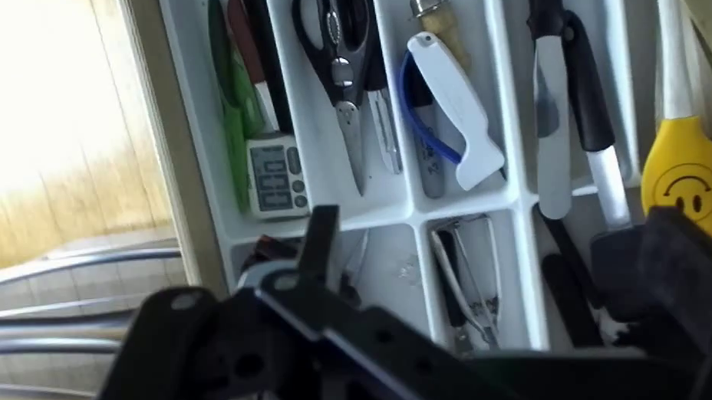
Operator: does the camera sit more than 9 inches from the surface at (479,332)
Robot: Yes.
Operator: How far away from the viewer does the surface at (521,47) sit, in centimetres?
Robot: About 46.8 centimetres.
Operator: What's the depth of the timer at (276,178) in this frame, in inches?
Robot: About 21.6 inches.
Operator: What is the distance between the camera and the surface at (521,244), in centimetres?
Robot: About 50.4 centimetres.
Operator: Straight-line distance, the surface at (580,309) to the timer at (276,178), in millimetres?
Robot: About 312 millimetres.
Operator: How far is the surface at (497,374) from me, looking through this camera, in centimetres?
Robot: About 9.5 centimetres.
